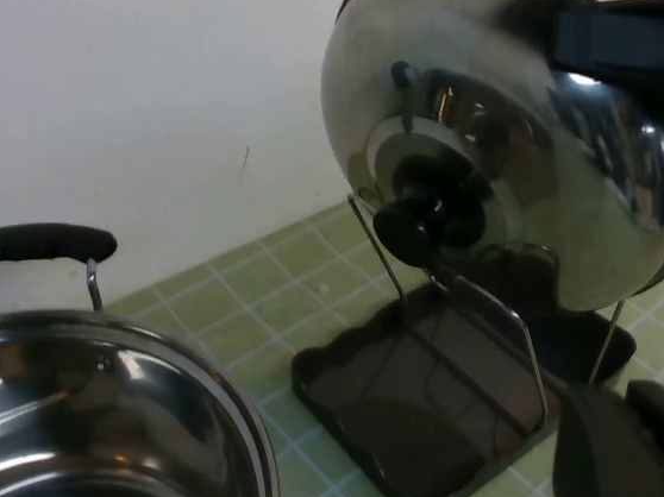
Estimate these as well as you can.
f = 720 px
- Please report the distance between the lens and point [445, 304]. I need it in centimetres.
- 59.2cm from the camera.
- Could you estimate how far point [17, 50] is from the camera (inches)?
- I'd say 16.8in.
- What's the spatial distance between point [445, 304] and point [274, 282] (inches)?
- ~5.7in
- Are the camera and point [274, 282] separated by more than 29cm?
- yes
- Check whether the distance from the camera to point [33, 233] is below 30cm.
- no
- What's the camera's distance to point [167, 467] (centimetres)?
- Roughly 43.0cm from the viewpoint.
